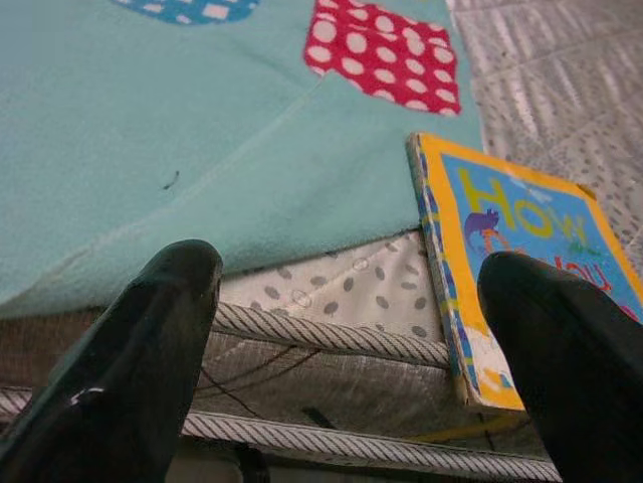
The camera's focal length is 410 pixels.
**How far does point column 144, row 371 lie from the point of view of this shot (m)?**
0.061 m.

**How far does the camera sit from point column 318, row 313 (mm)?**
196 mm.

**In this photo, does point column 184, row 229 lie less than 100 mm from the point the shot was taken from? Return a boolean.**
False

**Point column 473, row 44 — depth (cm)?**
43.3 cm.

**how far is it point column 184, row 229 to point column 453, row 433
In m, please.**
0.179 m.

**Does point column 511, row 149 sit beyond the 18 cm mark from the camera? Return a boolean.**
True

